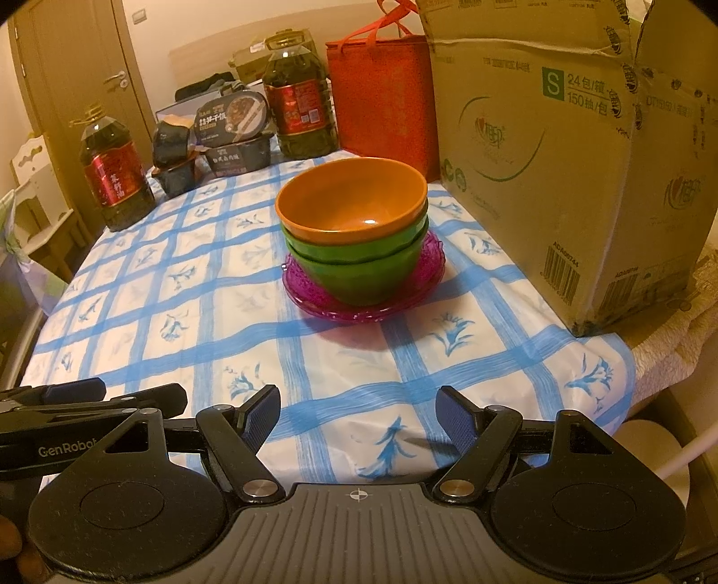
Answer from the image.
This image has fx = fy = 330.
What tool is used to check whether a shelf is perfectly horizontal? A spirit level
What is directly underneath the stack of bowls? A pink-purple plate
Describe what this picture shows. A gripper faces a table with a blue and white checked cloth, holding a stack of bowls on a plate, with a big cardboard box, a red bag, large bottles and black containers around it.
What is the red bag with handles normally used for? It is used for carrying things such as shopping.
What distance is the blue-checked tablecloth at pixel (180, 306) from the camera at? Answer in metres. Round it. The depth is 0.44 m.
